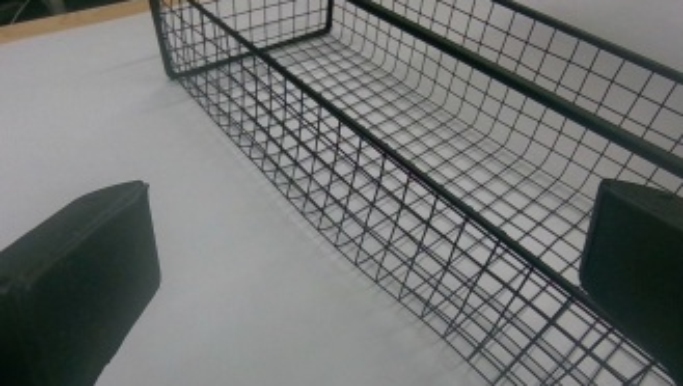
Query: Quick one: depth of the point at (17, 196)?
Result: 232 millimeters
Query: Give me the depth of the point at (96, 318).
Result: 67 millimeters
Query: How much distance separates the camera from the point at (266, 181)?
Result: 255 millimeters
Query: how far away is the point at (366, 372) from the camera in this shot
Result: 178 millimeters
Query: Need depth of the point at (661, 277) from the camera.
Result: 69 millimeters
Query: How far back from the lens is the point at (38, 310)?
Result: 56 millimeters
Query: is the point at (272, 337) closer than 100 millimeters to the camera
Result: No
